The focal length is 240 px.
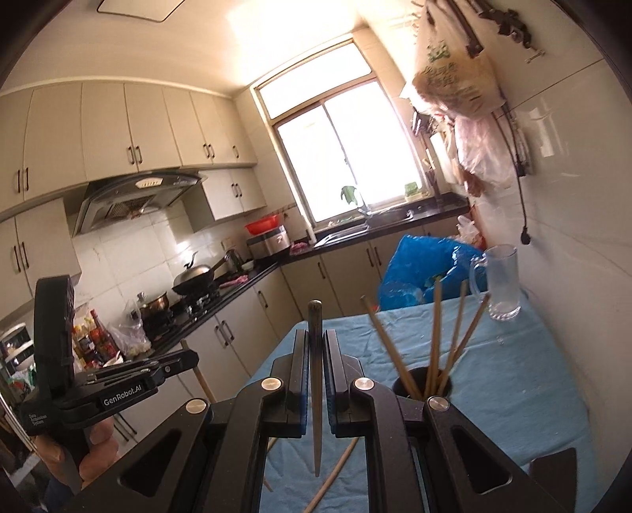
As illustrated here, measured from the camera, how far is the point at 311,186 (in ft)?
7.334

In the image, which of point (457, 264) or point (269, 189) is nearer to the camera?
point (457, 264)

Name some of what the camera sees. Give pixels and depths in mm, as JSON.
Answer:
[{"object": "holder cup", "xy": [413, 384], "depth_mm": 281}]

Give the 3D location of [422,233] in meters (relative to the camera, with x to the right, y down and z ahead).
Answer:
(0.694, -0.254, 1.395)

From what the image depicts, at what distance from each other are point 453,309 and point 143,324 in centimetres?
132.3

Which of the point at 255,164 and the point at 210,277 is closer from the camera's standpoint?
the point at 210,277

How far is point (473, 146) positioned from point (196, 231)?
1.926m

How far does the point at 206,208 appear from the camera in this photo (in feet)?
5.543

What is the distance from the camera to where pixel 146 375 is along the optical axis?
0.412 ft

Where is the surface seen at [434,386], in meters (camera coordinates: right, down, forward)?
(0.158, 0.146, 0.259)

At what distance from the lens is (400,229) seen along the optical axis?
1443 millimetres

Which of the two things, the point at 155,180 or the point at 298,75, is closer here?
the point at 155,180

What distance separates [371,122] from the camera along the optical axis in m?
1.769

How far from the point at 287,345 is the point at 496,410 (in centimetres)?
57.7

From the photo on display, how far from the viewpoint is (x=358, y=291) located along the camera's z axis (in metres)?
1.711

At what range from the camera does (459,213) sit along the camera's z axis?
4.085ft

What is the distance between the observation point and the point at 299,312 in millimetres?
1989

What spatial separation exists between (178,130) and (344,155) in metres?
1.422
